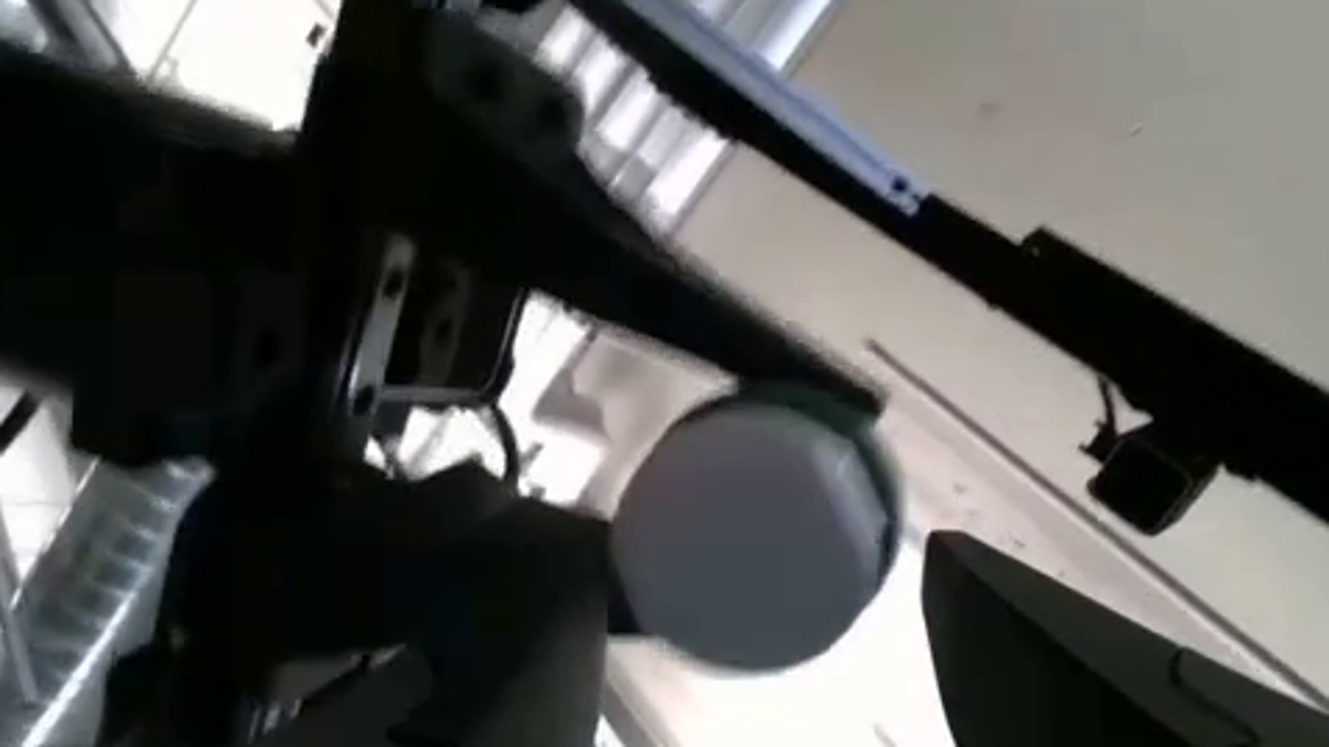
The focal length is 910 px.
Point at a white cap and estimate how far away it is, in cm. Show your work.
Pixel: (756, 530)
Edge pixels: (635, 477), (872, 596)
Size in pixels = √((872 − 635)² + (596 − 477)²) = 265 px
Actual size ≈ 2.7 cm
Depth = focal length × actual size / size in pixels = 910 × 2.7 / 265 = 9.3 cm
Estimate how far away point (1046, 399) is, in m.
1.992
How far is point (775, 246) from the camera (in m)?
2.484
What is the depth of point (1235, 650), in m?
1.790
